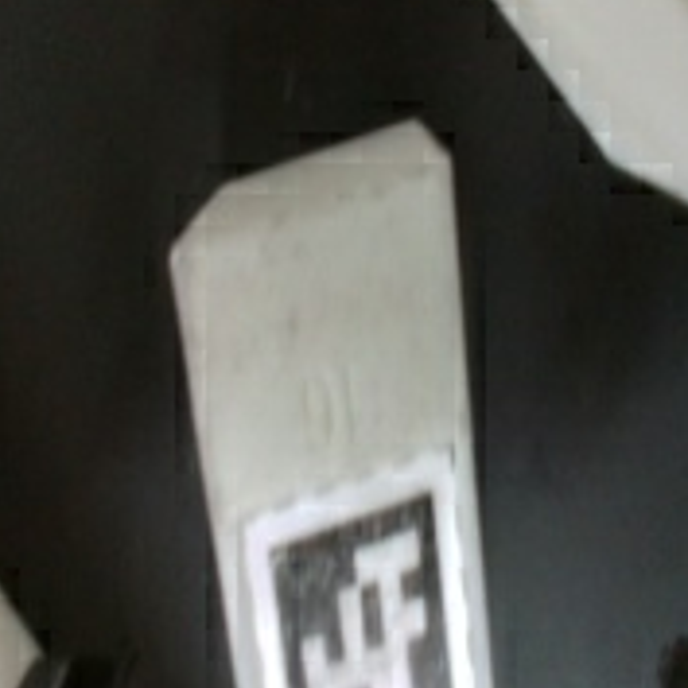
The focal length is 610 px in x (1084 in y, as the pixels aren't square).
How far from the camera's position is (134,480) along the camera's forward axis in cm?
9.9

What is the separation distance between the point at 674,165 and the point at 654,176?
10 mm

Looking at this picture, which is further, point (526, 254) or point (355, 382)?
point (526, 254)

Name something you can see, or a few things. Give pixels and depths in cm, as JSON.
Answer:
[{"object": "leg", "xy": [328, 375], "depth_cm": 6.7}]

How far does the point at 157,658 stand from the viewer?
0.104m

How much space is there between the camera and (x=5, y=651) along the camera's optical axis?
0.098 meters

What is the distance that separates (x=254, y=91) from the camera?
0.296ft

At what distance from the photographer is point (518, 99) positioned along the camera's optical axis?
9.0 cm

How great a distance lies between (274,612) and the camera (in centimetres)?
7.1

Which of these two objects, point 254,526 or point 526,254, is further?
point 526,254

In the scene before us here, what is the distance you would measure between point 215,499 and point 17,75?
49mm

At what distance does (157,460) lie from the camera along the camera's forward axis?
9.9 cm

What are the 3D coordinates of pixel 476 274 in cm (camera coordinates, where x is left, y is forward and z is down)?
(-2.0, 9.4, -0.6)

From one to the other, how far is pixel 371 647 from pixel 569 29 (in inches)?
1.77

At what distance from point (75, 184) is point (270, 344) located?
0.043m

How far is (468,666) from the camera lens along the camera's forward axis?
7.2 cm

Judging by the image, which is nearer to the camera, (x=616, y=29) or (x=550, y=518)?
(x=616, y=29)

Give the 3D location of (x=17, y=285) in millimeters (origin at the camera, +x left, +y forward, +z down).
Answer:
(49, 95, -5)
